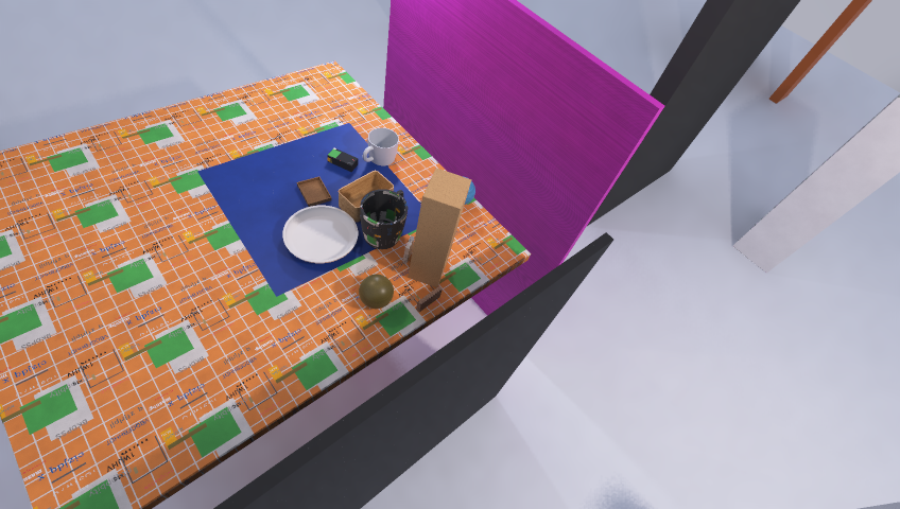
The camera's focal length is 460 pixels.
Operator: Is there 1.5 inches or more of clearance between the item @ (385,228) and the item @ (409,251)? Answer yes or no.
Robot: No
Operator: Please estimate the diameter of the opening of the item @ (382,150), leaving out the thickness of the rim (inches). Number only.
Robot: 2.8
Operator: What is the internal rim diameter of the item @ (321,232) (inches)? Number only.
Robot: 5.6
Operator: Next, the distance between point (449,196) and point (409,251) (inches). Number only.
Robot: 8.5
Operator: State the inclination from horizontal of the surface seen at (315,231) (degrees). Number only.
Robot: 0
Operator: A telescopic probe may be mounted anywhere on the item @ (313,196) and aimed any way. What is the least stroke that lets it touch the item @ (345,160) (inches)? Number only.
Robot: 2.3
